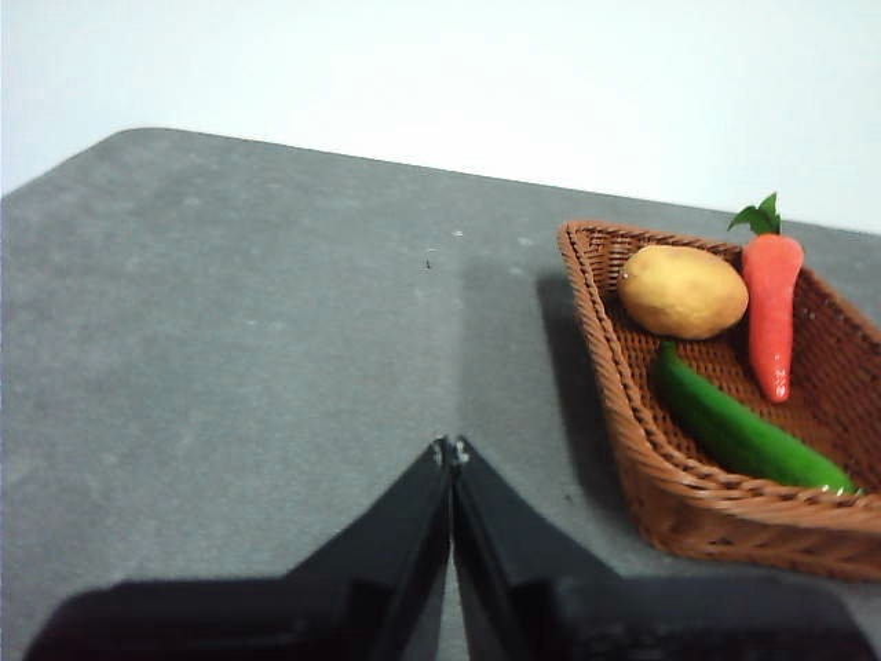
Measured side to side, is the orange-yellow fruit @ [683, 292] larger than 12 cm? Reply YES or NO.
NO
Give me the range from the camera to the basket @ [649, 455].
Roughly 24.9 cm from the viewpoint.
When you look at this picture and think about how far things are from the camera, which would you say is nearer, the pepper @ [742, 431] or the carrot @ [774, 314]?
That would be the pepper.
